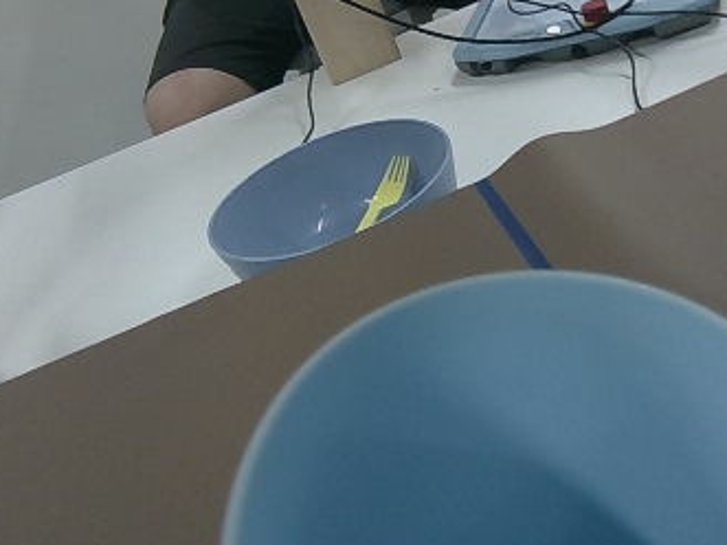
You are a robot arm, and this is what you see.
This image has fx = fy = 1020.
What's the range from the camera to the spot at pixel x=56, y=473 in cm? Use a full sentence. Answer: From where the picture was taken, the spot at pixel x=56, y=473 is about 58.5 cm away.
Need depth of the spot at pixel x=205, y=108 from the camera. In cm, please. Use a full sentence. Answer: The spot at pixel x=205, y=108 has a depth from the camera of 133.6 cm.
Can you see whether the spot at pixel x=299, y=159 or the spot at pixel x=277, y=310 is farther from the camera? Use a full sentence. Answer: Comparing the spot at pixel x=299, y=159 with the spot at pixel x=277, y=310, the object at greater depth is the spot at pixel x=299, y=159.
